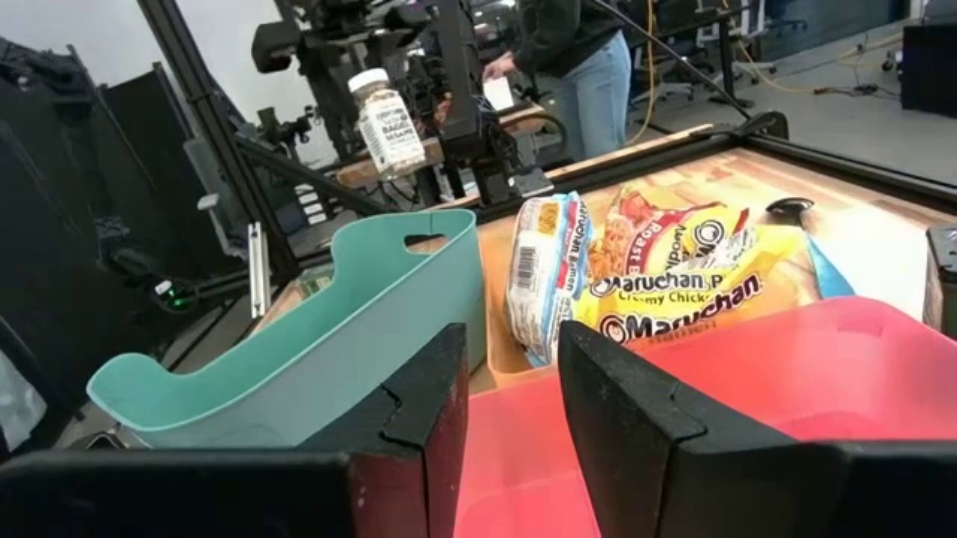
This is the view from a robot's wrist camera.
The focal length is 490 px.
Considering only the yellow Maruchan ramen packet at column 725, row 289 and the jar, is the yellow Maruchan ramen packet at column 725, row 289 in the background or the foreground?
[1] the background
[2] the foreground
[2]
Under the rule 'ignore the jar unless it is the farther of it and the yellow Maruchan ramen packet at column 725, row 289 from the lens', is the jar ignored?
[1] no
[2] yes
[1]
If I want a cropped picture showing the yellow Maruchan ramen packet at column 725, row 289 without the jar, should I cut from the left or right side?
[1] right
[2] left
[2]
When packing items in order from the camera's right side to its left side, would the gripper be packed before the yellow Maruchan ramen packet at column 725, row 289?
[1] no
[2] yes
[1]
